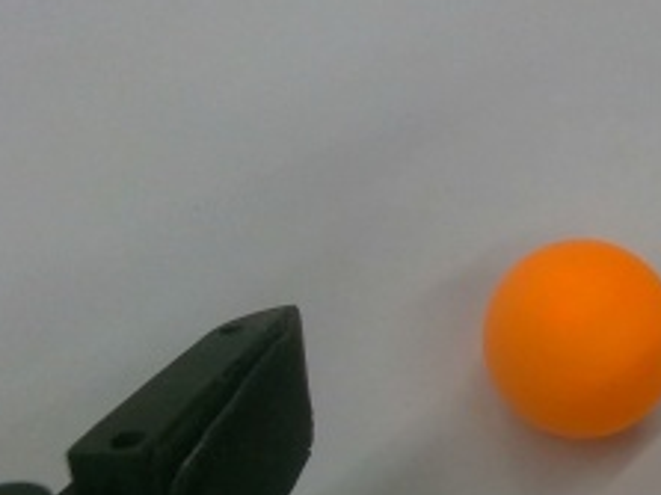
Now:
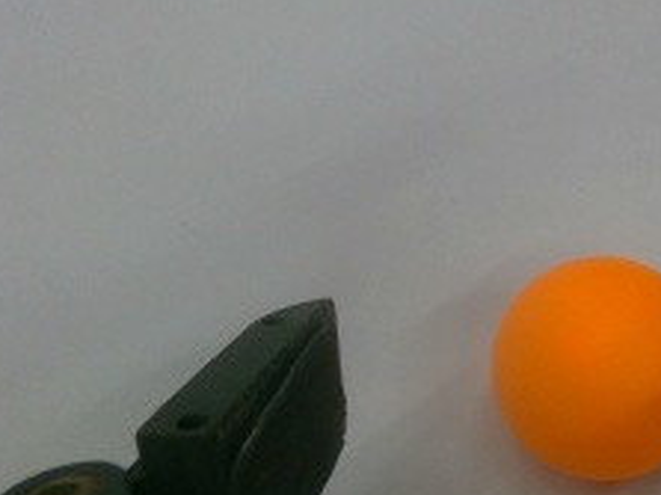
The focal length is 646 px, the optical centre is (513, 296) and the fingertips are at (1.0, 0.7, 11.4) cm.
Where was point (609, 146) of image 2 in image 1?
[592, 139]
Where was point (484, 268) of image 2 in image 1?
[473, 253]
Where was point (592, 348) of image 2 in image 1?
[574, 322]
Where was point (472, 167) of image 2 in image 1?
[461, 158]
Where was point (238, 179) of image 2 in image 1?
[233, 170]
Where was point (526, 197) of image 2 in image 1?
[513, 186]
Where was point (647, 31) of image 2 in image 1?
[630, 28]
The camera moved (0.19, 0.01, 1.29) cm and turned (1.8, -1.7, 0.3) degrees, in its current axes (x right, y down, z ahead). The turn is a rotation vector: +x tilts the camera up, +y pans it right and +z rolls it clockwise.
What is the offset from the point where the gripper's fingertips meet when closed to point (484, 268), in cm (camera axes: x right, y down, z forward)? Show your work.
Match in image 1: (473, 253)
Lens distortion: small
With the camera's turn undone = (473, 253) rotated by (-1.8, 1.7, -0.3) degrees = (492, 274)
Parallax in x = 492 - 484 = 8 px, too small to triangulate
Estimated depth: about 14.9 cm
Right of the camera = (x - centre x) * depth / focal length = (484 - 513) * 14.9 / 646 = -0.7 cm
Down from the camera = (y - centre y) * depth / focal length = (268 - 296) * 14.9 / 646 = -0.6 cm
From the fingertips = (right, down, depth) - fingertips = (-0.7, -0.6, 14.9) - (1.0, 0.7, 11.4) = (-1.7, -1.3, 3.5) cm
Is that point where the fingertips would close? no
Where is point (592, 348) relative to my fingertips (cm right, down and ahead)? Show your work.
Match in image 1: (574, 322)
Lens distortion: small
With the camera's turn undone = (574, 322) rotated by (-1.8, 1.7, -0.3) degrees = (594, 342)
Parallax in y = 342 - 348 = -6 px, too small to triangulate
Estimated depth: about 10.2 cm
Right of the camera = (x - centre x) * depth / focal length = (592 - 513) * 10.2 / 646 = 1.2 cm
Down from the camera = (y - centre y) * depth / focal length = (348 - 296) * 10.2 / 646 = 0.8 cm
From the fingertips = (right, down, depth) - fingertips = (1.2, 0.8, 10.2) - (1.0, 0.7, 11.4) = (0.2, 0.1, -1.2) cm
Is that point where the fingertips would close? yes
